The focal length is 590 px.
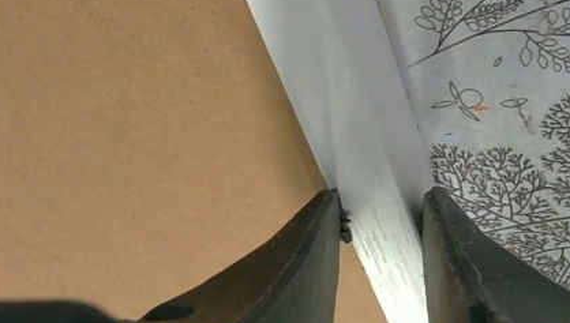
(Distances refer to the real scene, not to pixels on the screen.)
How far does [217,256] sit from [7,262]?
0.085 meters

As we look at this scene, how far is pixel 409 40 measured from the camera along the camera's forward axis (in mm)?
140

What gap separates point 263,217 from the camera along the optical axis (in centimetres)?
18.6

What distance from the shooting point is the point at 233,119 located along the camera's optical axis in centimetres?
16.6

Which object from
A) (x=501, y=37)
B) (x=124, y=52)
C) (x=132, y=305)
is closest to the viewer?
(x=501, y=37)

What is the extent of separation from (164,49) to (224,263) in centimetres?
7.8

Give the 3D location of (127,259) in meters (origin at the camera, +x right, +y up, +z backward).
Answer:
(-0.053, -0.034, -0.218)

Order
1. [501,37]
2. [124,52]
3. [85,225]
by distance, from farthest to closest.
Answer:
[85,225], [124,52], [501,37]

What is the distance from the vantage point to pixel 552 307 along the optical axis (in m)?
0.071

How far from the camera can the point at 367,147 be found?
5.74 inches

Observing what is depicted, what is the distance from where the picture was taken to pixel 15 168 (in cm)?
20.5

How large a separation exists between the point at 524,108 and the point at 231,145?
8.2 cm

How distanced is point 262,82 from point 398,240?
0.183ft

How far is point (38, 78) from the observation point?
0.181 metres

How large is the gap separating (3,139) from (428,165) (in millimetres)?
133

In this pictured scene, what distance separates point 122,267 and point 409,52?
13.4cm

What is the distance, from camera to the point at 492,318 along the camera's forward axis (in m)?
0.066

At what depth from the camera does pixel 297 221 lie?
120 millimetres

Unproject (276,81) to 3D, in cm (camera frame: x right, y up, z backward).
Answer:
(-0.2, 2.1, -15.4)

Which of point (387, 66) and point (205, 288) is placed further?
point (387, 66)

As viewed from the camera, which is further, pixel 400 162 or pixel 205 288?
pixel 400 162

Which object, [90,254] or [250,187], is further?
[90,254]

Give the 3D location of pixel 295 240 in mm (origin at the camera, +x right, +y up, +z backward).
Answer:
(2, -14, -107)
